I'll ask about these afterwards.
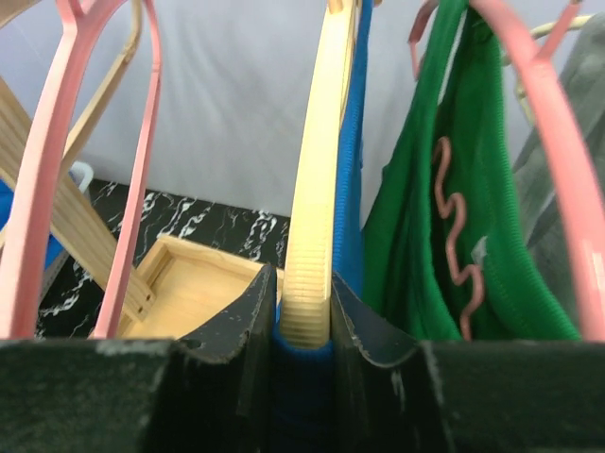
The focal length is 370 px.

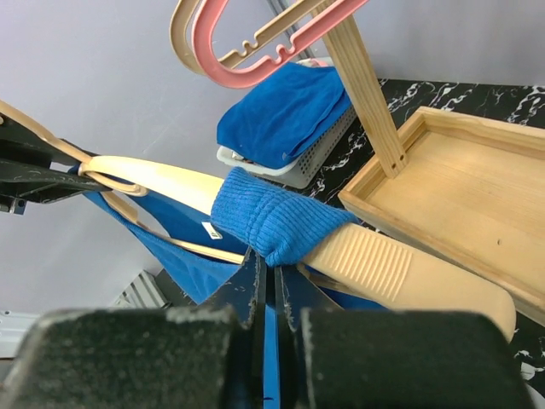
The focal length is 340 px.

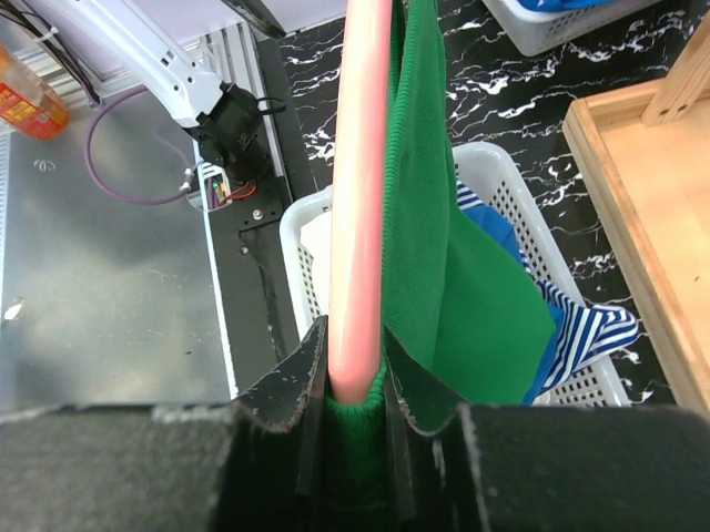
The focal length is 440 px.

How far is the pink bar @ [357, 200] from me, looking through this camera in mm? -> 98 millimeters
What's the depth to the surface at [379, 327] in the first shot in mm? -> 87 millimeters
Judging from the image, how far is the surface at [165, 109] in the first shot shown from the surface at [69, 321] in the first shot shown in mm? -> 370 millimeters
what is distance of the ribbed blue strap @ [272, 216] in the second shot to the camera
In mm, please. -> 114 millimeters
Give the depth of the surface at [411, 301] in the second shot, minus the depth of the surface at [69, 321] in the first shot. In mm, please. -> -475 millimeters
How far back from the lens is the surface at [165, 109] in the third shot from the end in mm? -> 566 millimeters
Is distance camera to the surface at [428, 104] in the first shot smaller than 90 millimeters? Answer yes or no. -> No
